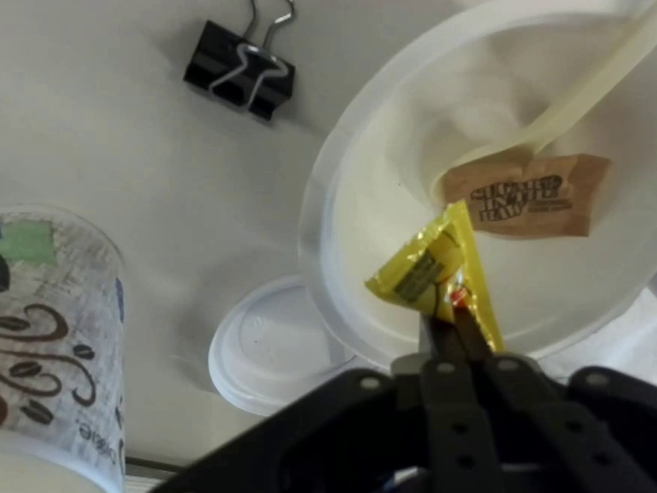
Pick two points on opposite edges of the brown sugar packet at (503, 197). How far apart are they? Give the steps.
Actual span ≈ 6.2 cm
Opposite edges: (441, 198), (596, 196)
Apparent span = √((596 − 441)² + (198 − 196)²) = 155 px
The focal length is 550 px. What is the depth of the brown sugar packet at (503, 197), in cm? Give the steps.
Depth = focal length × actual span / apparent span = 550 × 6.2 / 155 = 22.0 cm
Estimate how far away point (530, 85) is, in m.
0.207
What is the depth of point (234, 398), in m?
0.282
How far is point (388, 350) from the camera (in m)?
0.208
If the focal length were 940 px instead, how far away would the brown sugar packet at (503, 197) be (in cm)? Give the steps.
Depth = focal length × actual span / apparent span = 940 × 6.2 / 155 = 37.6 cm
